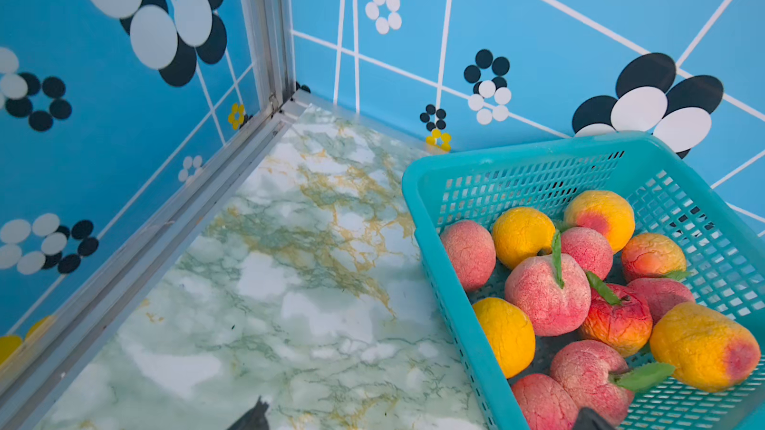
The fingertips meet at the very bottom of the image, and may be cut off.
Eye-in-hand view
Q: Tell me how much farther the gripper must advance to line up with the large pink peach at pixel (554, 307). (Unit: meters) Format: JSON
A: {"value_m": 0.162}
Q: What's the horizontal offset of the large pink peach at pixel (554, 307) from the tool tip in this view? (Unit: meters) Format: JSON Count right as positive.
A: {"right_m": 0.120}
